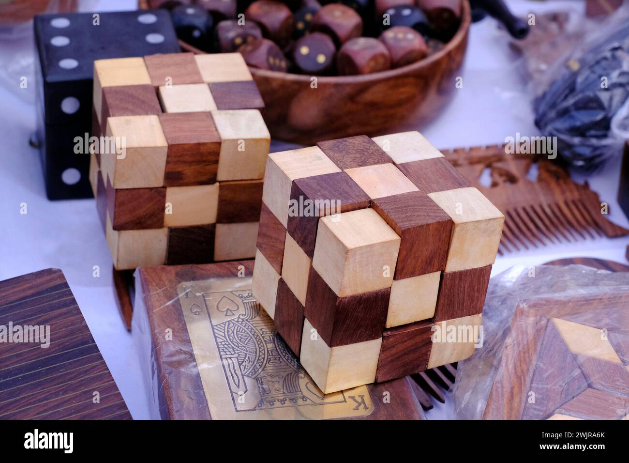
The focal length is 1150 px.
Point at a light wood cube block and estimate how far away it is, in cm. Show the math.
Pixel: (356, 252)
Edge pixels: (319, 221), (392, 282)
Apparent size = √((392 − 319)² + (282 − 221)²) = 95 px
Real size ≈ 2.7 cm
Depth = focal length × real size / apparent size = 1150 × 2.7 / 95 = 32.7 cm
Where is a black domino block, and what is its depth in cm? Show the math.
Pixel: (79, 77)
Edge pixels: (48, 198), (114, 13)
Apparent size = √((114 − 48)² + (198 − 13)²) = 196 px
Real size ≈ 7.4 cm
Depth = focal length × real size / apparent size = 1150 × 7.4 / 196 = 43.4 cm
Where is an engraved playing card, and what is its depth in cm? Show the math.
Pixel: (253, 360)
Edge pixels: (177, 292), (349, 417)
Apparent size = √((349 − 177)² + (417 − 292)²) = 213 px
Real size ≈ 6.5 cm
Depth = focal length × real size / apparent size = 1150 × 6.5 / 213 = 35.1 cm
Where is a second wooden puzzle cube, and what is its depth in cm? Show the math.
Pixel: (373, 258)
Edge pixels: (337, 141), (408, 373)
Apparent size = √((408 − 337)² + (373 − 141)²) = 243 px
Real size ≈ 7.2 cm
Depth = focal length × real size / apparent size = 1150 × 7.2 / 243 = 34.1 cm
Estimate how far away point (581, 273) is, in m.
0.401
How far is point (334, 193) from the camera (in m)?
0.334
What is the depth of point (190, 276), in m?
0.383
